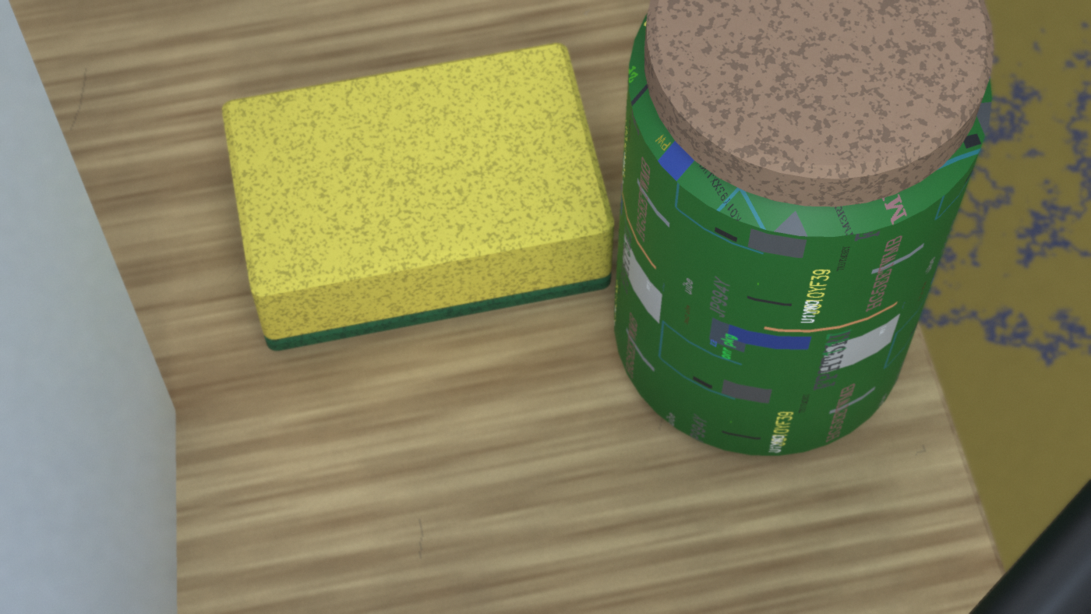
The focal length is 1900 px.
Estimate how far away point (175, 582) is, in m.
0.494
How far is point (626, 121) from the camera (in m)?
0.434
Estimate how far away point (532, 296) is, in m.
0.531
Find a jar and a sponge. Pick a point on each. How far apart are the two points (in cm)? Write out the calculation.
Jar: pixel (789, 206), depth ≈ 40.4 cm
Sponge: pixel (418, 195), depth ≈ 51.2 cm
Gap across the image ≈ 8.7 cm
Depth gap = 51.2 − 40.4 = 10.8 cm
Distance = √(gap across the image² + depth gap²) = √(8.7² + 10.8²) = 13.9 cm
